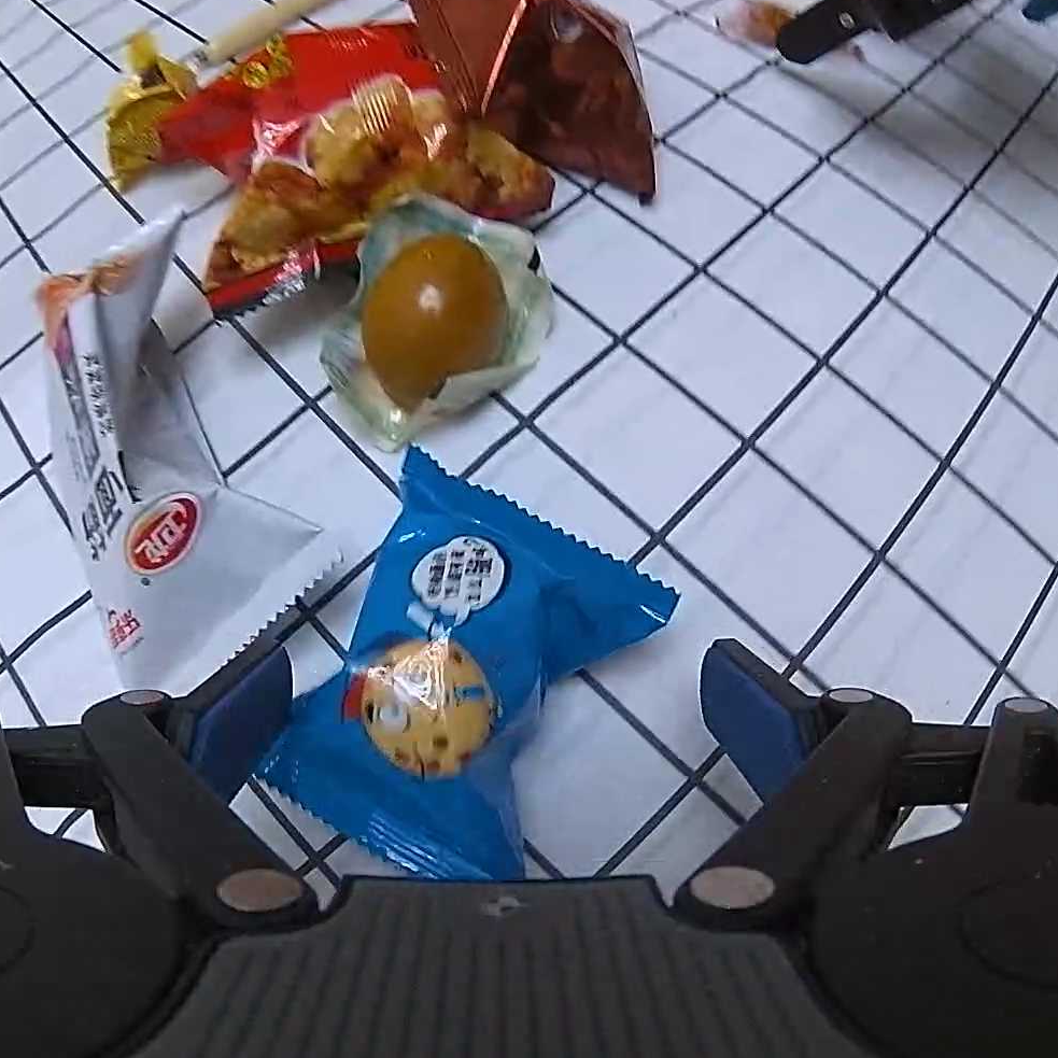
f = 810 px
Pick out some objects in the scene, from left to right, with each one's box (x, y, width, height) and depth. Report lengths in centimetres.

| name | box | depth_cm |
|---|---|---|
| white snack packet | [38, 215, 302, 478] | 16.8 |
| yellow candy wrapper | [107, 33, 89, 156] | 24.2 |
| red snack packet | [160, 24, 393, 291] | 20.3 |
| blue snack packet | [260, 449, 418, 430] | 15.4 |
| brown egg in plastic | [361, 234, 147, 175] | 20.2 |

